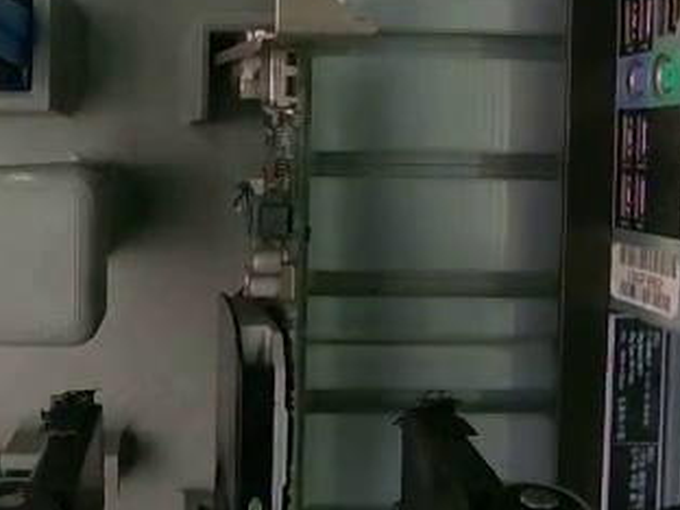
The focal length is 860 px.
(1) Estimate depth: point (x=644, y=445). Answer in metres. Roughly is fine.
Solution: Approx. 0.30 m.
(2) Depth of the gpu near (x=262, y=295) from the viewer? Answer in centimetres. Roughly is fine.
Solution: Approx. 22 cm.
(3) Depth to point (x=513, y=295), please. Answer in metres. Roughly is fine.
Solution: Approx. 0.30 m.
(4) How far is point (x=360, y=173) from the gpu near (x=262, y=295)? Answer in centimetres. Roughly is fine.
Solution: Approx. 9 cm.
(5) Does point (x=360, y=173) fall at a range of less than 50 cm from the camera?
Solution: Yes.
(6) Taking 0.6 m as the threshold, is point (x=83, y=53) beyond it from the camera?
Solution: No.
